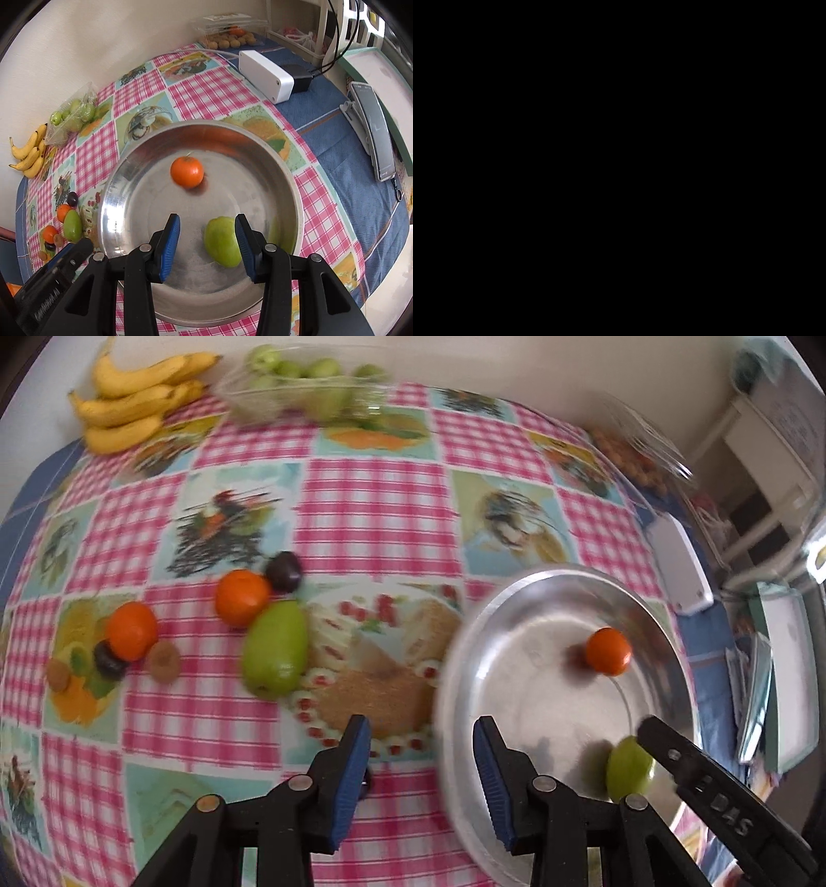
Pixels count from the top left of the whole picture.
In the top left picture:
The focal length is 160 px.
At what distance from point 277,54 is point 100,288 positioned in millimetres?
451

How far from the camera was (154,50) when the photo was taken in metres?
0.313

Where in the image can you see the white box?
[265, 72]

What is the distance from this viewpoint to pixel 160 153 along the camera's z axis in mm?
199

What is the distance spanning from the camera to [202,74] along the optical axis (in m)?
0.257

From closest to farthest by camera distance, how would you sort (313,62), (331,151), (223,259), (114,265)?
(114,265), (223,259), (331,151), (313,62)

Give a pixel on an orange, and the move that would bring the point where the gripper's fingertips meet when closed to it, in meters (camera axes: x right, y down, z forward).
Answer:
(186, 171), offset (-0.020, -0.043, 0.034)

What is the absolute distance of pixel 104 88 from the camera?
333 mm

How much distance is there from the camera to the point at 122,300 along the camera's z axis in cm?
14.9

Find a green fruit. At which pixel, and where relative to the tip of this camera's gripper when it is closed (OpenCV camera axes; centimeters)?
[222,242], offset (1.4, 2.2, 0.6)

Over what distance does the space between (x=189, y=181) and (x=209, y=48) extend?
0.338m

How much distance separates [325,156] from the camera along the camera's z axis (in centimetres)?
16.7

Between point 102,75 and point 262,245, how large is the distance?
50.9 cm

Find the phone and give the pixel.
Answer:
(376, 134)

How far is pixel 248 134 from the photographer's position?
161mm

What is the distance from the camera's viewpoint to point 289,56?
253mm

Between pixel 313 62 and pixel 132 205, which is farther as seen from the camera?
pixel 313 62

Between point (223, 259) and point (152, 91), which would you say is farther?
point (152, 91)

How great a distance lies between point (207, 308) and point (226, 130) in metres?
0.197

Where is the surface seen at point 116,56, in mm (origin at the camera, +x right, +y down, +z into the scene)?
(-240, -327, 280)

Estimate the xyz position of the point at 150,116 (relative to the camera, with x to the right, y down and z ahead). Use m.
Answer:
(-0.095, -0.102, 0.242)
